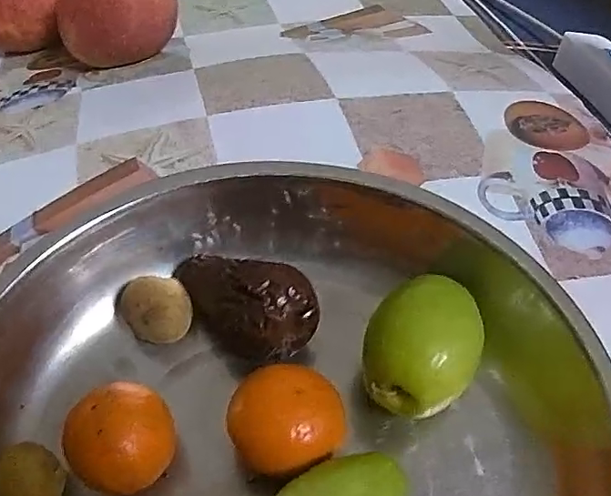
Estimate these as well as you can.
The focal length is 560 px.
the depth at point [214, 51], in centimeters? -> That's 32.9 cm.
Compare point [272, 14] with point [77, 190]: which one is closer to the camera? -> The closer one is point [77, 190].
How far would I have to move to get from point [77, 190] to point [141, 458] in a straight line, in centimeters? -> Somewhere around 14.2 cm.
